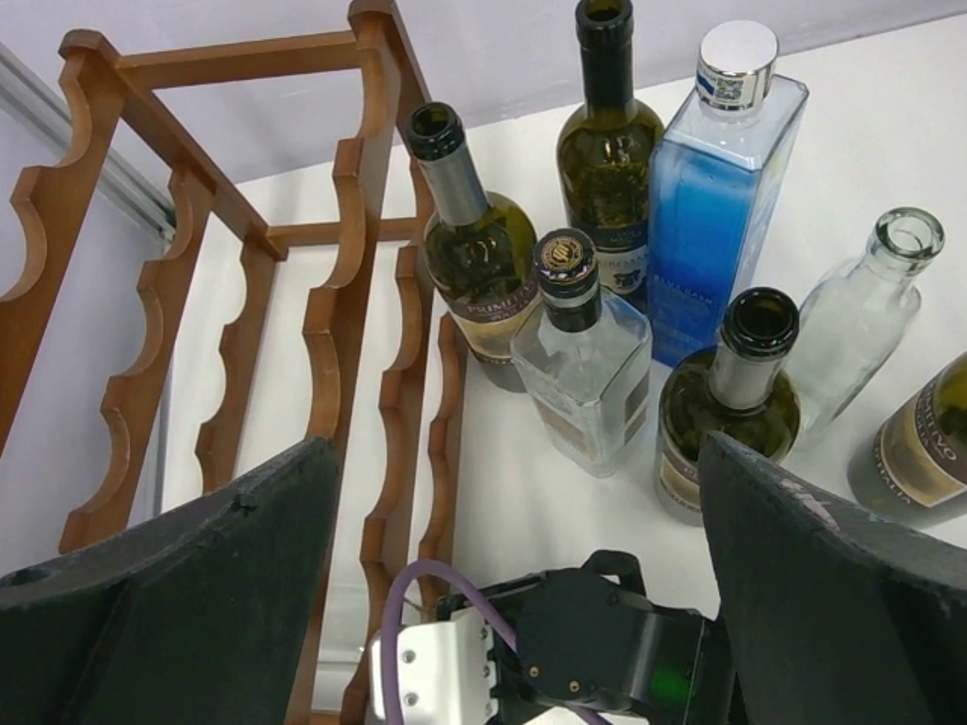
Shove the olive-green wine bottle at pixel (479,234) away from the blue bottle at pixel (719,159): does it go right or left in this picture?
Left
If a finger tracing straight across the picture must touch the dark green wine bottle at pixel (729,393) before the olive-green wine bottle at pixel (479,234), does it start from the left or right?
Right
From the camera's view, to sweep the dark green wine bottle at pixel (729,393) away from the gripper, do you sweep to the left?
No
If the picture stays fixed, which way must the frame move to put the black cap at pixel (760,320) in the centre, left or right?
Right
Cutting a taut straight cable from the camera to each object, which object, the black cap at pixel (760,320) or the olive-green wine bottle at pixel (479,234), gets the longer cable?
The olive-green wine bottle
